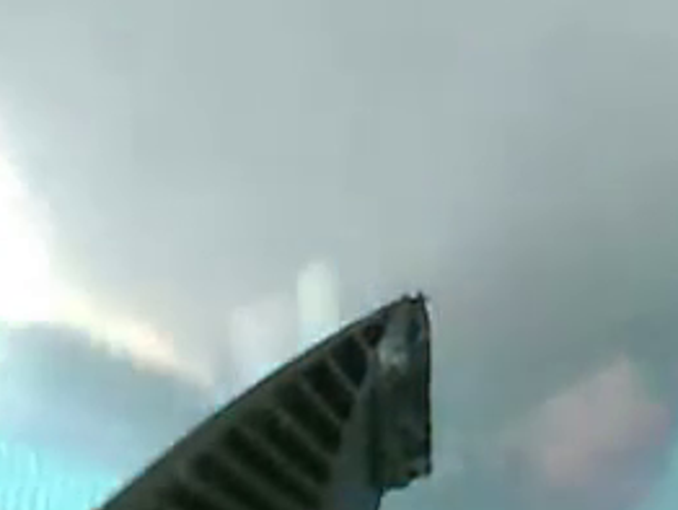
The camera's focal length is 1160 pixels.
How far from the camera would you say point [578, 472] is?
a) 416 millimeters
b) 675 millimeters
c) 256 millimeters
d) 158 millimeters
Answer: d) 158 millimeters
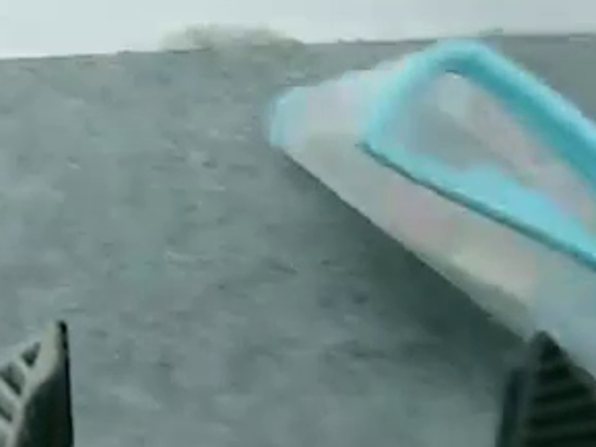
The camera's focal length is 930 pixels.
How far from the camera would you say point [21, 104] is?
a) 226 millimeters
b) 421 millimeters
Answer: b) 421 millimeters
